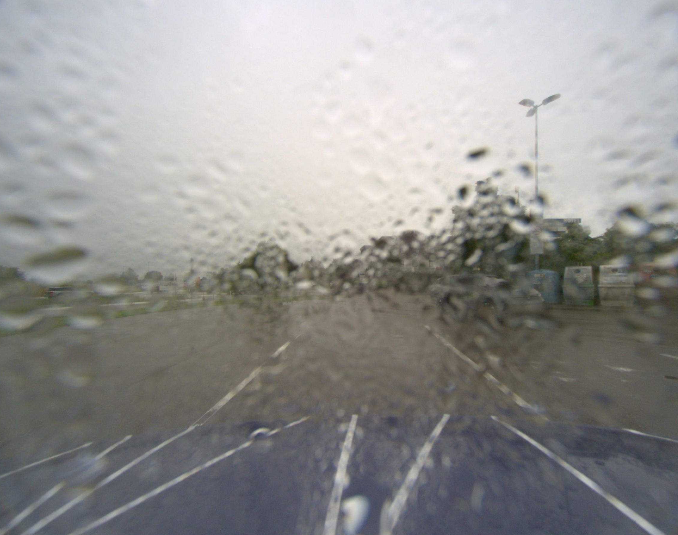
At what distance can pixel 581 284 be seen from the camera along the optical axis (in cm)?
1059

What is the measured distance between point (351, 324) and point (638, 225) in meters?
54.2

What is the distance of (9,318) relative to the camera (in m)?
20.4

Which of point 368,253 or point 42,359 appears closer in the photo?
point 42,359

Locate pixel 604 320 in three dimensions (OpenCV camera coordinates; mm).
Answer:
(9197, 1813, 8740)

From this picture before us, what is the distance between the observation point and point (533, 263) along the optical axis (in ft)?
124

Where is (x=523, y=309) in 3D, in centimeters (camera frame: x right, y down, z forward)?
(580, 130, 811)

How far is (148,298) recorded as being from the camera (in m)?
33.5

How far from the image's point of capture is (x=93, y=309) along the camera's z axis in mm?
25028

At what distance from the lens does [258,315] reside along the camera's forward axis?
12.7 metres

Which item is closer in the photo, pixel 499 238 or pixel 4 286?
pixel 499 238

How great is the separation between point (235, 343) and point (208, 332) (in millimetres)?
2150

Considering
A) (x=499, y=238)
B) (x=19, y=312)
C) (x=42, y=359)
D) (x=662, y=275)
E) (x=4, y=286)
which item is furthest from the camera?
(x=4, y=286)

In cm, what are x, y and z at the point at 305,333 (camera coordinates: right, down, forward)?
(-100, 204, 842)

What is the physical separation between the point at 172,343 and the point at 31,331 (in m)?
5.27

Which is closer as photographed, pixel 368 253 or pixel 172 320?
pixel 172 320

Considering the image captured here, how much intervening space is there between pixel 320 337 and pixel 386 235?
61905 millimetres

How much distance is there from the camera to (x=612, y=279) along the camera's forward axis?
9981mm

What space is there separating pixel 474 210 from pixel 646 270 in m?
7.88

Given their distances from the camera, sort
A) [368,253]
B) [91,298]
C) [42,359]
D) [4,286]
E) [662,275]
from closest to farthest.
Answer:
[42,359], [662,275], [91,298], [4,286], [368,253]

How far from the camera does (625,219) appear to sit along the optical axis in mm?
40755

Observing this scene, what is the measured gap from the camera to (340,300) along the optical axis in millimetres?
20799

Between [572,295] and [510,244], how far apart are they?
4.49m
